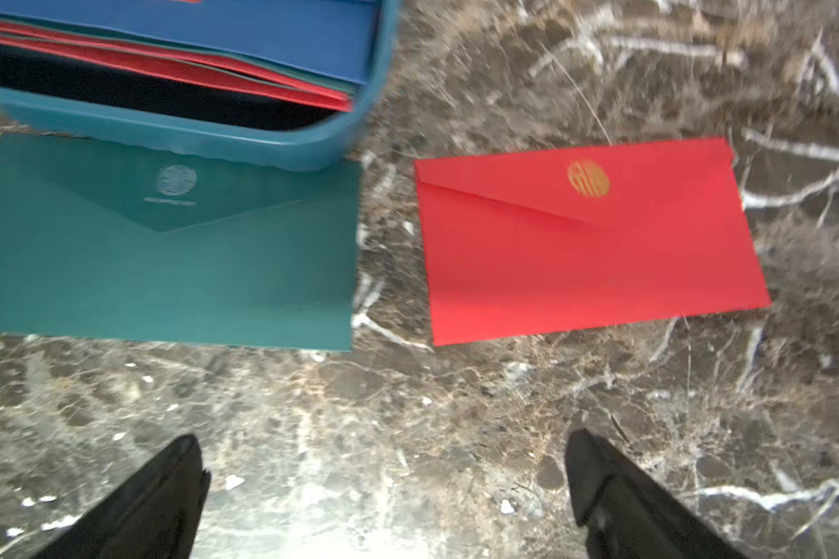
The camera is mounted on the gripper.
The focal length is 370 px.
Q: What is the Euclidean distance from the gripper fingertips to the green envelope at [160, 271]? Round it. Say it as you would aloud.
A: Eighteen centimetres.
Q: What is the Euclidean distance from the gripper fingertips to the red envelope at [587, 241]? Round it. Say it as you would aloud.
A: Twenty centimetres.
